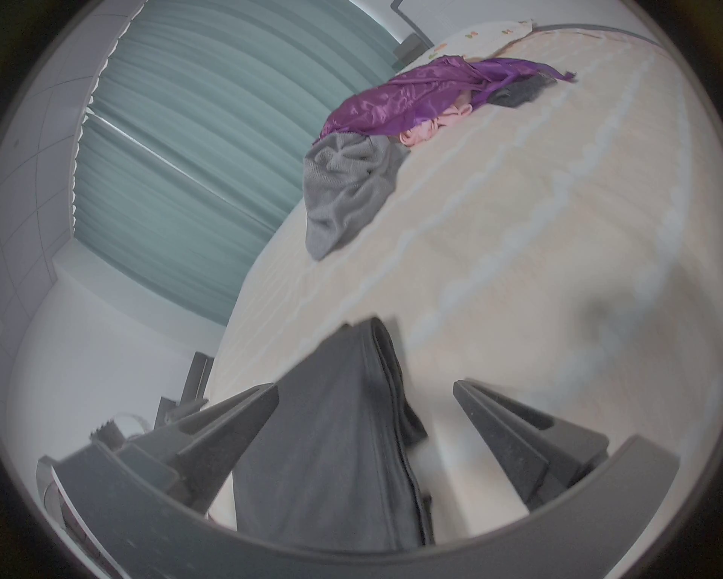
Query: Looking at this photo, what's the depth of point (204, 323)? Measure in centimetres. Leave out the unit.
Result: 206.0
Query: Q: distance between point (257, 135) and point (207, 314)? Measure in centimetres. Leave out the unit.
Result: 210.5
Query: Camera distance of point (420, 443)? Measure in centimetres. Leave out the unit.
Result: 9.0
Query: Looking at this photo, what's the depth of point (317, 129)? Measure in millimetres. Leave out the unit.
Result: 1078
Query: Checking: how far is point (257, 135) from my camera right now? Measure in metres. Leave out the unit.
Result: 1.022
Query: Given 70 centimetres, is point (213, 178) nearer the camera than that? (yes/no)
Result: No
